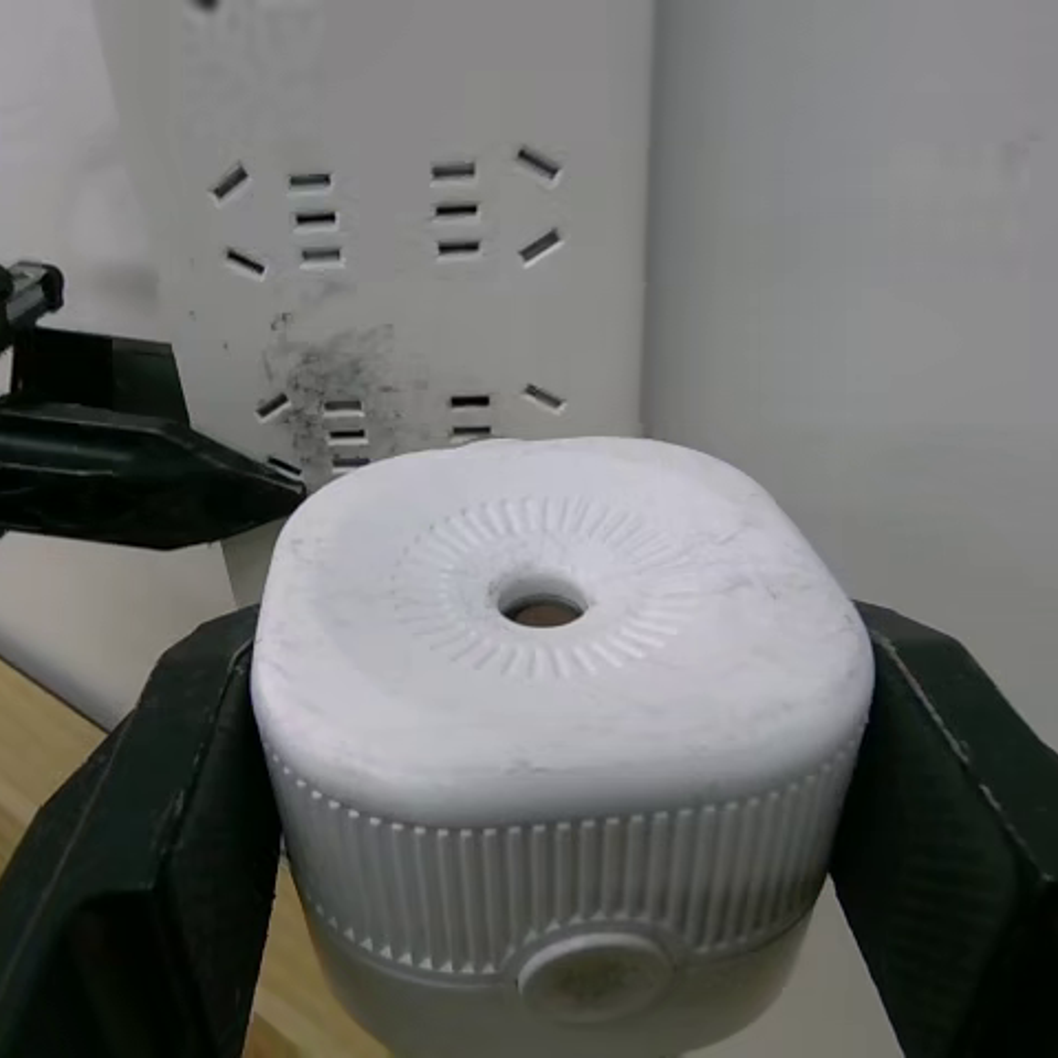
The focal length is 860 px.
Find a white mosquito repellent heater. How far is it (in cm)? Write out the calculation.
Pixel: (552, 640)
Opposite edges: (265, 746), (858, 746)
Span in the image = 858 − 265 = 593 px
True span ≈ 4.9 cm
Distance from the camera = focal length × true span / span in the image = 860 × 4.9 / 593 = 7.1 cm
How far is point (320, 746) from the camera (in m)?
0.07
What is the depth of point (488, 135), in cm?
13.6
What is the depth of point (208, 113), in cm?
13.7
